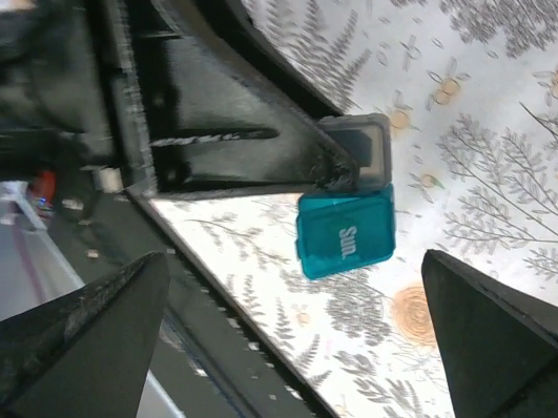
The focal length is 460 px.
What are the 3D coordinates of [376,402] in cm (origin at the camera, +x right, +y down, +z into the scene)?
(7.0, 13.8, 32.2)

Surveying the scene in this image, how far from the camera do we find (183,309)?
1.360 feet

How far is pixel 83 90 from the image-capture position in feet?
0.56

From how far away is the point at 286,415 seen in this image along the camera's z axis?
36.6cm

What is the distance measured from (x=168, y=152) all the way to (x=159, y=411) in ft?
1.16

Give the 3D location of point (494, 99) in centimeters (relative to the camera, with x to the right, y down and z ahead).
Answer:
(12.5, -6.3, 25.6)

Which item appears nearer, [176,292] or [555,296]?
[555,296]

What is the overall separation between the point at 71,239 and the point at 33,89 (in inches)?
13.17

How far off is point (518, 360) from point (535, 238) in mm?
198

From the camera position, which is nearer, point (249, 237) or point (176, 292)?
point (249, 237)

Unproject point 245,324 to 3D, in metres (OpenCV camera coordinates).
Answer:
(-0.028, 0.096, 0.381)

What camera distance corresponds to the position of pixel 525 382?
81 mm

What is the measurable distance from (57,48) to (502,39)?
0.23 metres

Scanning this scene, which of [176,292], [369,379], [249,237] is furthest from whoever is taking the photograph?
[176,292]

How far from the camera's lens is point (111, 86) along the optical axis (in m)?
0.17

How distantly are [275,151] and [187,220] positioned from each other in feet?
0.79

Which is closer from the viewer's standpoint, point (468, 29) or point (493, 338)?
point (493, 338)

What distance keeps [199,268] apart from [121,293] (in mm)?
294

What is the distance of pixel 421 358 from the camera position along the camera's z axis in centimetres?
30.0

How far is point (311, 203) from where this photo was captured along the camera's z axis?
0.18 m

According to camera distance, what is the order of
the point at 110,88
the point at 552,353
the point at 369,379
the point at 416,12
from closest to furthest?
the point at 552,353
the point at 110,88
the point at 416,12
the point at 369,379

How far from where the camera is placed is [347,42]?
30.0 cm

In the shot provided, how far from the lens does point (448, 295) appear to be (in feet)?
0.40
